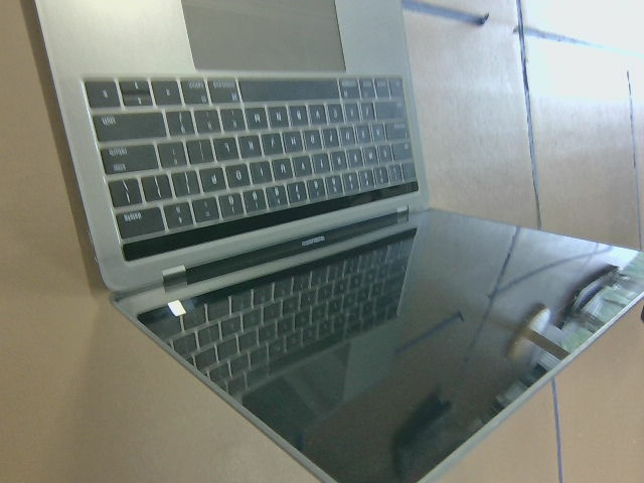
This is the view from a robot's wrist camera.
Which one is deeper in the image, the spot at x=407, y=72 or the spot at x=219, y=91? the spot at x=407, y=72
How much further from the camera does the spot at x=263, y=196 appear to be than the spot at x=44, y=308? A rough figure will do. 9 centimeters
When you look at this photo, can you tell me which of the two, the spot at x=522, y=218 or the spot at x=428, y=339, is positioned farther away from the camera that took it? the spot at x=522, y=218
